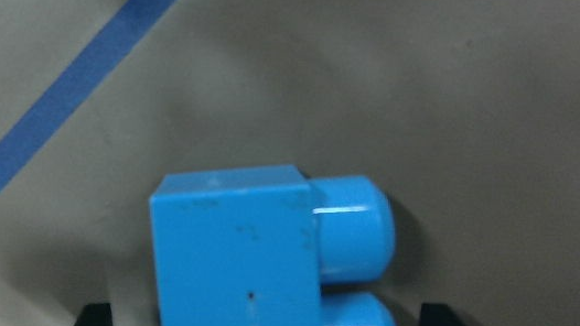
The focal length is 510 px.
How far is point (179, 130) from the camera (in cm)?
14.7
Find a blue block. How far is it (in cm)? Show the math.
Pixel: (250, 239)
Endpoints: (158, 285), (374, 276)
Span in pixels = sqrt((374 - 158)**2 + (285 - 276)**2) = 216 px
True span ~ 5.3 cm
Distance = focal length * true span / span in pixels = 510 * 5.3 / 216 = 12.5 cm
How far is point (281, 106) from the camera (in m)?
0.146
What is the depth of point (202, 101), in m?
0.147
